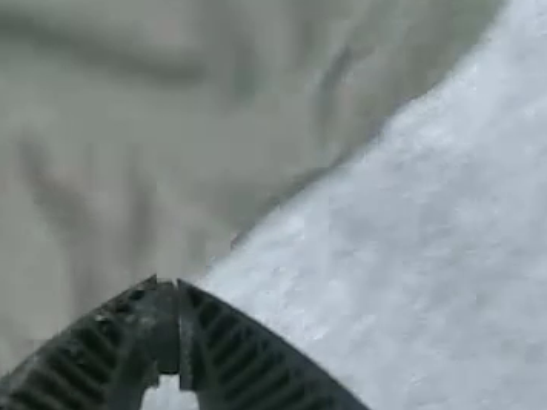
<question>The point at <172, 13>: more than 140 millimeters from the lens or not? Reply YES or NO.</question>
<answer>YES</answer>
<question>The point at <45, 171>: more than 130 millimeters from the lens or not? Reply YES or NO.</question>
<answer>YES</answer>
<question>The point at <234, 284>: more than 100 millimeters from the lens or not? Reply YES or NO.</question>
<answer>YES</answer>
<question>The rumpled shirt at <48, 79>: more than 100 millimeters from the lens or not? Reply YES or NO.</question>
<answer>YES</answer>
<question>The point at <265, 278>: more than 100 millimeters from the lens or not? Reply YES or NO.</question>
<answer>YES</answer>
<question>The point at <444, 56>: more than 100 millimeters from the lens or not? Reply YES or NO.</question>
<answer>YES</answer>
